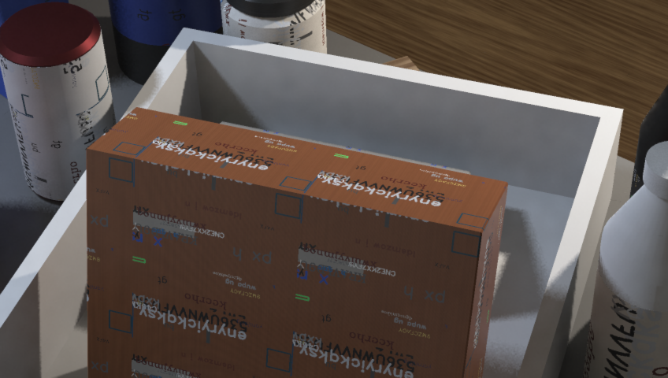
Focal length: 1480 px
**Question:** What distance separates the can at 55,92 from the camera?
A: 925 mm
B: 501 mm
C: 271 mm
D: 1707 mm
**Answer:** A

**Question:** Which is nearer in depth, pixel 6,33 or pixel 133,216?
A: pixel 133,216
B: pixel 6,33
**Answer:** A

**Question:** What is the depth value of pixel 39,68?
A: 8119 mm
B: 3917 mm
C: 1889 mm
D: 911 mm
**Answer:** D

